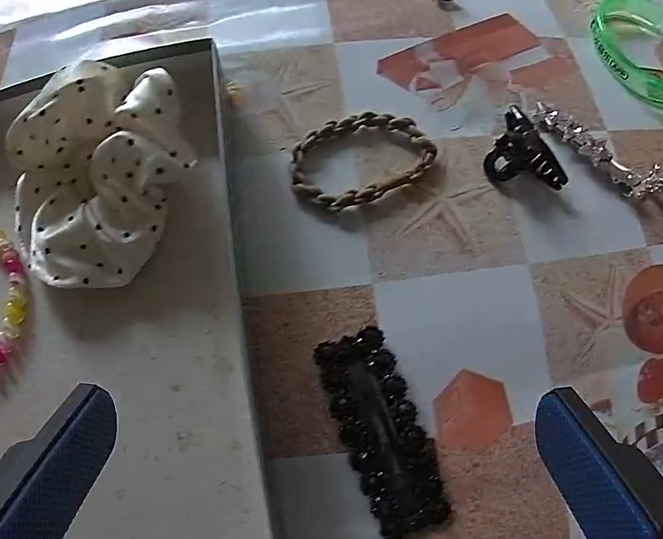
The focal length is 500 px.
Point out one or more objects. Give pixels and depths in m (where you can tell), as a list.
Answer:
- polka-dot scrunchie [96,175]: 0.179 m
- braided brown hair tie [363,160]
- rhinestone clip [611,160]: 0.211 m
- green bangle [648,59]
- black beaded hair clip [383,434]: 0.175 m
- shallow grey tray [153,502]: 0.170 m

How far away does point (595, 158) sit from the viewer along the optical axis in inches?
8.29

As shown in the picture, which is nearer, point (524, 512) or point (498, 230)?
point (524, 512)

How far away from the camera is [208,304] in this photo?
0.642 feet

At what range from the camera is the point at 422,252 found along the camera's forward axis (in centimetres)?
20.5

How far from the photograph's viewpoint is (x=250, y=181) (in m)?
0.216

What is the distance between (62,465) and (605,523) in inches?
3.99

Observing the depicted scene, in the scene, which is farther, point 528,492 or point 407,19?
point 407,19

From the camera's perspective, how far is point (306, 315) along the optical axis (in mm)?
197

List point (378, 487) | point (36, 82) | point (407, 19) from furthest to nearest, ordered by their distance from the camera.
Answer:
point (407, 19)
point (36, 82)
point (378, 487)

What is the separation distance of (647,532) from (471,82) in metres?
0.220

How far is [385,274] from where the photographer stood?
20.2cm

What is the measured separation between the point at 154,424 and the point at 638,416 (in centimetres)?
19.9

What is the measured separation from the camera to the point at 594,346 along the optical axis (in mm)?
191

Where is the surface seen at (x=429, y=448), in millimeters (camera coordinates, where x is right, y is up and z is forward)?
(37, -68, 179)

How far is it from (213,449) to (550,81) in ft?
0.778

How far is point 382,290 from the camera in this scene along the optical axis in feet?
0.657

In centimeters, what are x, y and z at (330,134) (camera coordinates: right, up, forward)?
(0.0, 6.0, 22.0)
